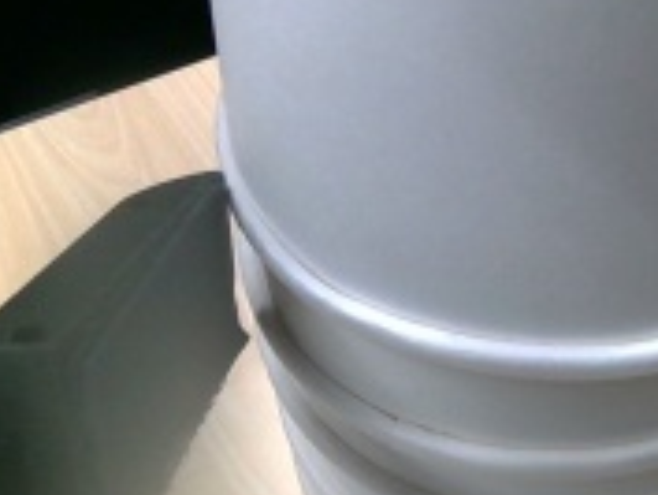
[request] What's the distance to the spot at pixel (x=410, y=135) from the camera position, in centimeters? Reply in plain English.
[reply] The distance between the lens and the spot at pixel (x=410, y=135) is 6.0 centimeters.
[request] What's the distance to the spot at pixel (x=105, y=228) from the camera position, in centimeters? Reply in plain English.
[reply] The distance between the lens and the spot at pixel (x=105, y=228) is 8.7 centimeters.
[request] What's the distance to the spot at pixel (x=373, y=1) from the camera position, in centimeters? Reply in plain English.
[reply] The distance between the lens and the spot at pixel (x=373, y=1) is 5.5 centimeters.
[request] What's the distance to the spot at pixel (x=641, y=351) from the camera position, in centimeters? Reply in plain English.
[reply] The distance between the lens and the spot at pixel (x=641, y=351) is 6.6 centimeters.
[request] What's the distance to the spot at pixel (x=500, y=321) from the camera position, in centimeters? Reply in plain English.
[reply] The distance between the lens and the spot at pixel (x=500, y=321) is 6.8 centimeters.
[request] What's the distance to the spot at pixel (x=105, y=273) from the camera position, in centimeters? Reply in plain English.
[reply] The distance between the lens and the spot at pixel (x=105, y=273) is 7.9 centimeters.
